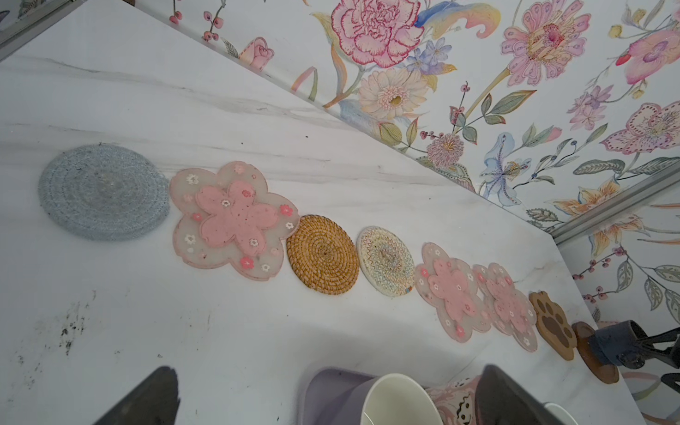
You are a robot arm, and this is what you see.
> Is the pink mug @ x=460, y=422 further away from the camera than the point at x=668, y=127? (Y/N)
N.
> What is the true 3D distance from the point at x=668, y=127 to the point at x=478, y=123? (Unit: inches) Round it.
15 inches.
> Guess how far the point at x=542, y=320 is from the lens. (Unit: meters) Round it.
0.60 meters.
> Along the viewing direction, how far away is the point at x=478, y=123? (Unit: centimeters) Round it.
69 centimeters.
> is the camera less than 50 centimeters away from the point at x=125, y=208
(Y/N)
Y.
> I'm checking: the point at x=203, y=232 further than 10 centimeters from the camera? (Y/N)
Y.
